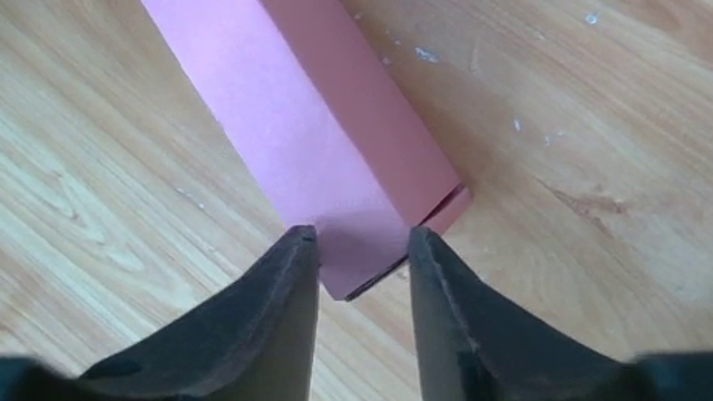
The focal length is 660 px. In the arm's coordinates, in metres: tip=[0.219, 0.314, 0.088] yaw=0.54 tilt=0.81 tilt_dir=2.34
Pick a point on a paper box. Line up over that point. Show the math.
Paper box: at (348, 164)
Where the gripper would land: (345, 247)
Error right in the picture ~ 0.001 m
Error up in the picture ~ 0.018 m
Picture right, in the arm's axes = (cos(yaw), sin(yaw)) = (cos(0.54), sin(0.54)) = (0.858, 0.514)
Picture up, in the arm's axes = (-sin(yaw), cos(yaw)) = (-0.514, 0.858)
Move = error right * picture right + error up * picture up = 0.001 * (0.858, 0.514) + 0.018 * (-0.514, 0.858) = (-0.008, 0.016) m
Target = tip + move = (0.219, 0.314) + (-0.008, 0.016) = (0.211, 0.330) m
Distance to move = sqrt((-0.008)**2 + 0.016**2) = 0.018 m
Lined up before moving (within 0.02 m)? 0.018 < 0.02, so yes
